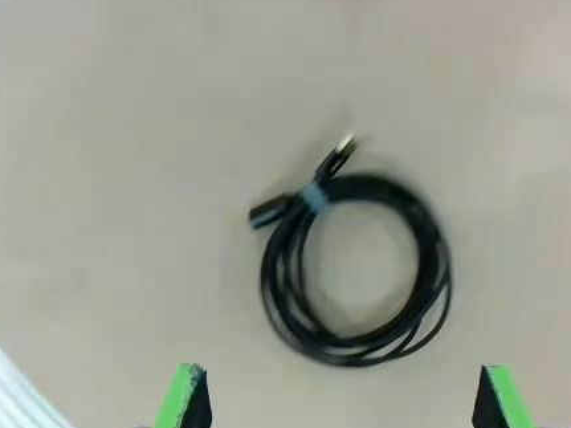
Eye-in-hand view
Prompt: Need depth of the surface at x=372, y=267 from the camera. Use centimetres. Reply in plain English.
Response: From where the picture was taken, the surface at x=372, y=267 is about 35.0 centimetres away.

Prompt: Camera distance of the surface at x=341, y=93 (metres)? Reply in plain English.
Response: Seen from the camera, the surface at x=341, y=93 lies at a depth of 0.340 metres.

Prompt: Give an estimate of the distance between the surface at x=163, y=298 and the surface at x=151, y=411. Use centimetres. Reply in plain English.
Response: The 3D distance between the surface at x=163, y=298 and the surface at x=151, y=411 comes to 10.1 centimetres.

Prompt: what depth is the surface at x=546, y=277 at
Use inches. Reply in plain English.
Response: Measured from the camera, the surface at x=546, y=277 is 13.6 inches away.

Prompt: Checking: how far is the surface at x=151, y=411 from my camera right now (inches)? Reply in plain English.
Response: The camera sees the surface at x=151, y=411 at a depth of 14.5 inches.

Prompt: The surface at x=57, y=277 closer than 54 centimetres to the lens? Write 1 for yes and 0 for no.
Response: 1

